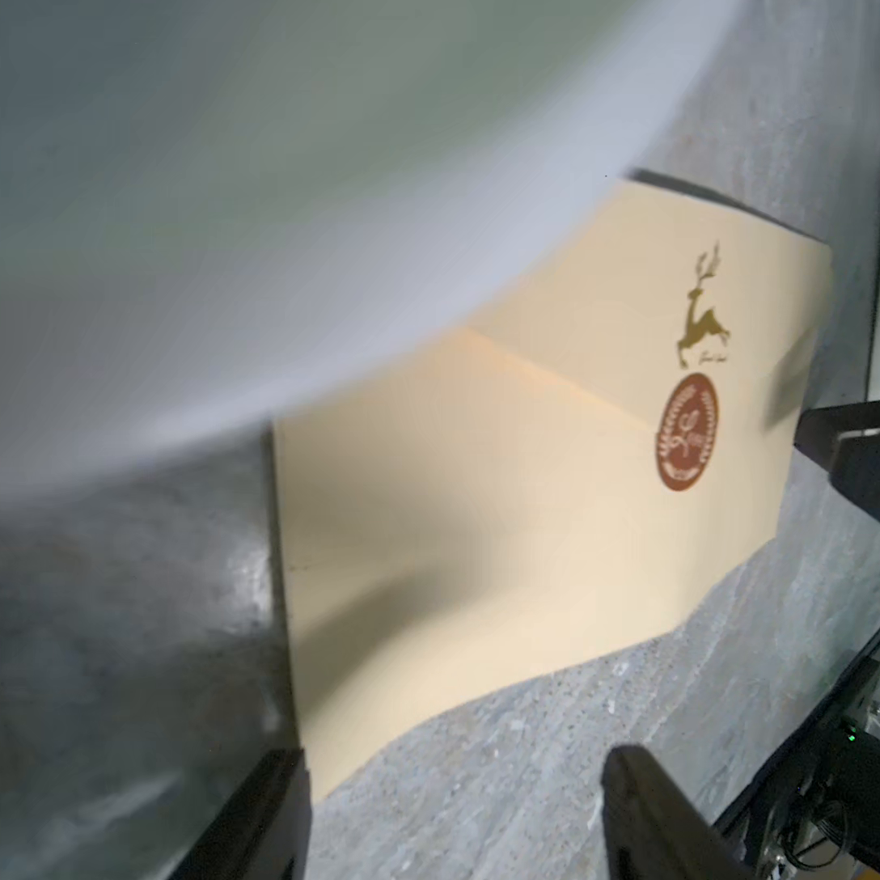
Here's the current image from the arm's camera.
To center on the envelope, the arm must translate right.
The remaining forward travel before the fingers are even with the envelope is 4.6 cm.
Measured along the approach axis, the fingertips are short of the maroon seal by 8.7 cm.
